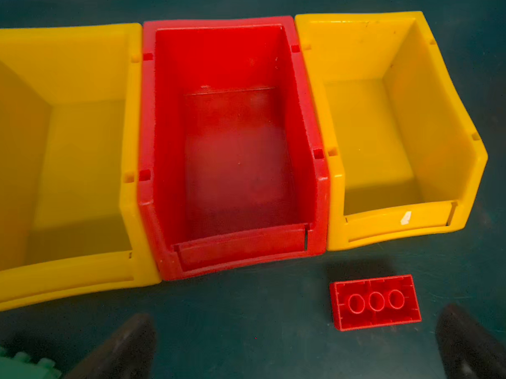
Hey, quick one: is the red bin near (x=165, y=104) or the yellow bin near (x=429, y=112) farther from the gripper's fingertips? yellow bin
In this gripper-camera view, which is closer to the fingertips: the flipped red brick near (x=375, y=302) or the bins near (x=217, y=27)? flipped red brick
